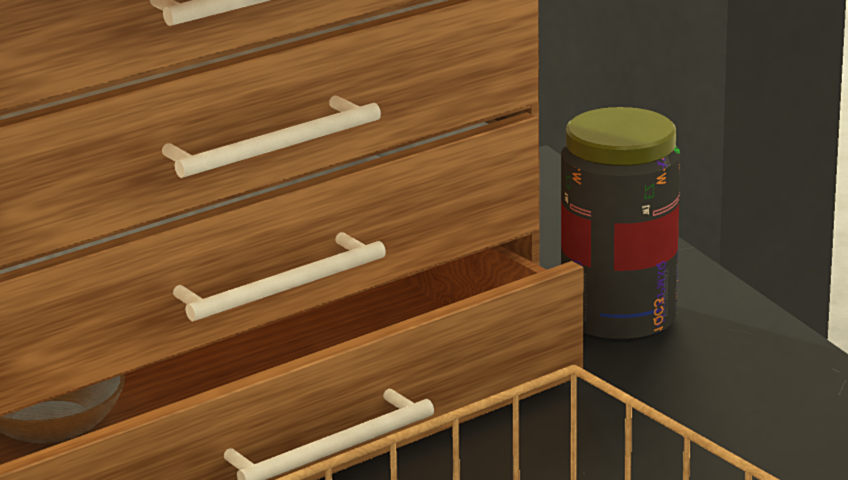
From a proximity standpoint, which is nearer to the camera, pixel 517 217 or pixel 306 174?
pixel 306 174

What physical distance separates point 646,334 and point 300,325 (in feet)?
0.816

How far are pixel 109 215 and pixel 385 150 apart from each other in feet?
0.691

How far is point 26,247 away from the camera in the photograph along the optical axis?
1329 mm

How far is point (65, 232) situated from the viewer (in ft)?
4.403

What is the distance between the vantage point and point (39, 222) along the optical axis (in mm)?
1329

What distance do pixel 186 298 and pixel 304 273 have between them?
7.6 centimetres

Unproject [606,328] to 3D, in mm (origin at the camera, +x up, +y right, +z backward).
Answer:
(-63, 130, -1633)

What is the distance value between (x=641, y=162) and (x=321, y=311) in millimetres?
266

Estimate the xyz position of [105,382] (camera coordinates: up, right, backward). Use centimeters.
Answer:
(-9.6, -21.5, -154.6)

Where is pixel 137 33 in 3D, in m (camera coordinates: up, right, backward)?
(0.119, -0.166, -1.327)

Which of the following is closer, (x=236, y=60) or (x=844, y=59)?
(x=236, y=60)

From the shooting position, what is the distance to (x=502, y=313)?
1.514m

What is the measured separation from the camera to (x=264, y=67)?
1.390 m

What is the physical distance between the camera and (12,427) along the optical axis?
4.855 ft

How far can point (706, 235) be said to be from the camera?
2935 mm

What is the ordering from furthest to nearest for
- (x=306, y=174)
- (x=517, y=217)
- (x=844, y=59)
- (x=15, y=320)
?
(x=844, y=59) → (x=517, y=217) → (x=306, y=174) → (x=15, y=320)

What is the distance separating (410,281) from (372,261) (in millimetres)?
218

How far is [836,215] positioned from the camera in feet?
12.481

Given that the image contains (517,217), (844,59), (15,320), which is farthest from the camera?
(844,59)

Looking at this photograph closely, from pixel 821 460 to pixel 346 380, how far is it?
1.026 feet

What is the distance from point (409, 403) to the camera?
1.456 metres
